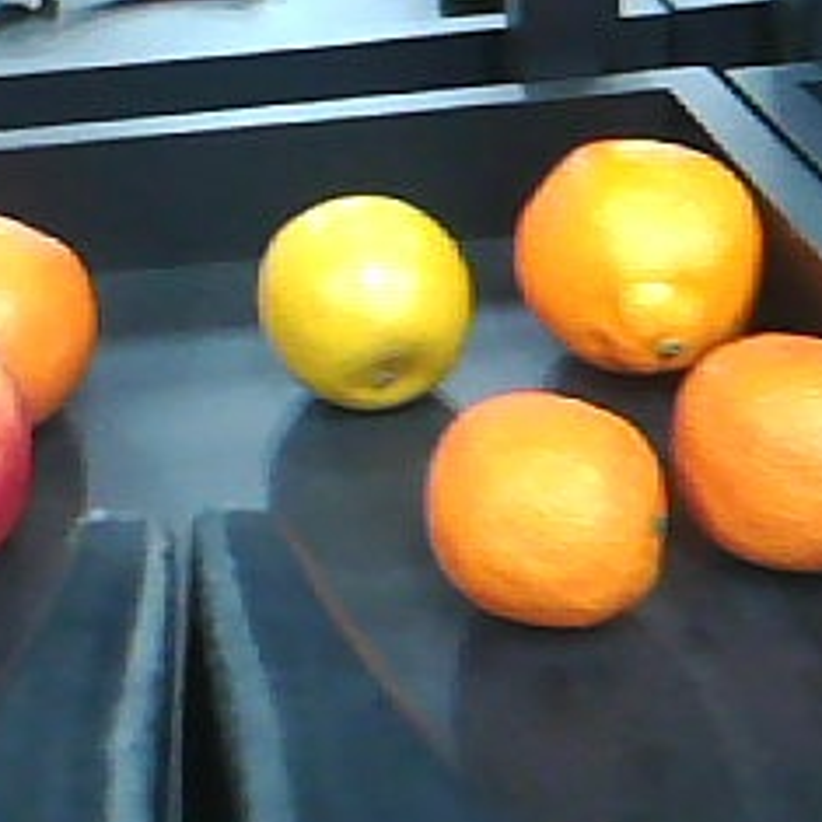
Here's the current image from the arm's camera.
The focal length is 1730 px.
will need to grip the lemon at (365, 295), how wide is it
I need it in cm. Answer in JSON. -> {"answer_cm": 8.5}
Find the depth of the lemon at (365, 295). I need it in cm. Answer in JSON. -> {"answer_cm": 65.9}
